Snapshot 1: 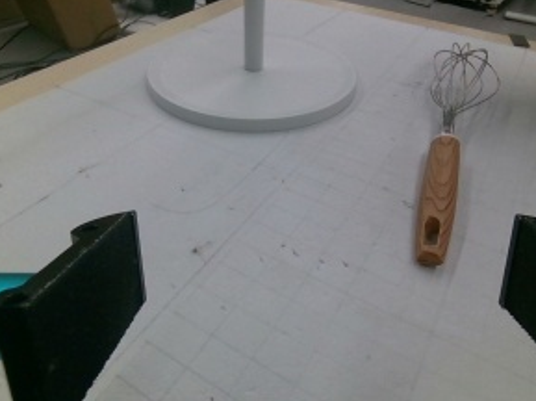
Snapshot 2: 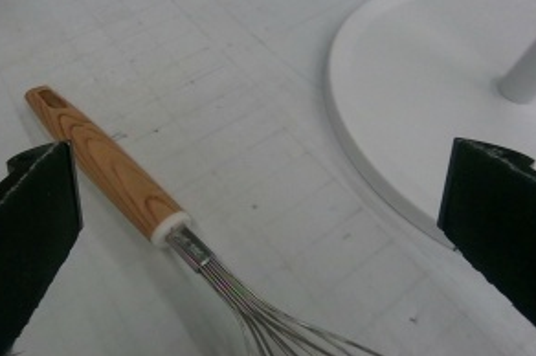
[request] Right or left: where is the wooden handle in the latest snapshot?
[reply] Left.
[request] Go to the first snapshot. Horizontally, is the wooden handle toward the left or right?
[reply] Right.
